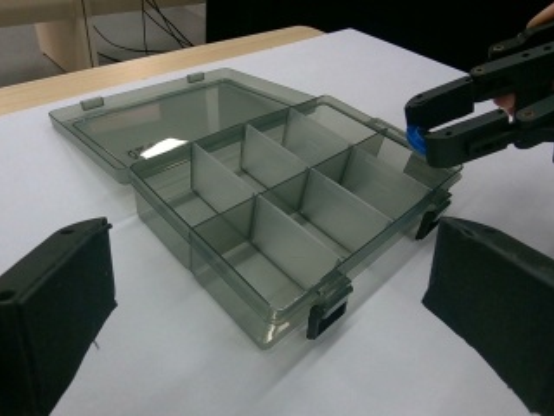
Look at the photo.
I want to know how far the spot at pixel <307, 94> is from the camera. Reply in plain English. I'd say 17.0 inches.
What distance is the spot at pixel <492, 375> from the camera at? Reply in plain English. It's about 8.3 inches away.
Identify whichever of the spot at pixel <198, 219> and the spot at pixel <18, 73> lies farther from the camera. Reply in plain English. I think the spot at pixel <18, 73>.
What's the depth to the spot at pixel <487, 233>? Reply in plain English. Looks like 3.4 inches.
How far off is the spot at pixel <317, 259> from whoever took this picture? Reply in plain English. 8.1 inches from the camera.
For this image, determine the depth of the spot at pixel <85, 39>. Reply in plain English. The spot at pixel <85, 39> sits about 57.6 inches away.
